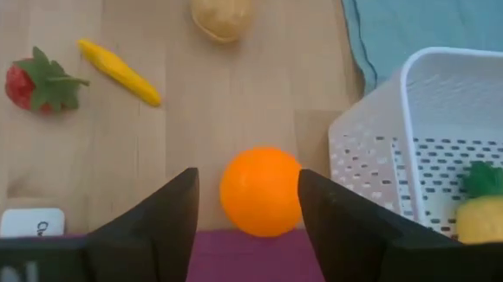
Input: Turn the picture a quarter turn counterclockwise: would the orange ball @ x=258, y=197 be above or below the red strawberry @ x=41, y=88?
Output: above
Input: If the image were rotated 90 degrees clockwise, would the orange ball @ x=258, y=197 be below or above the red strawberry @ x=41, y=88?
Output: below
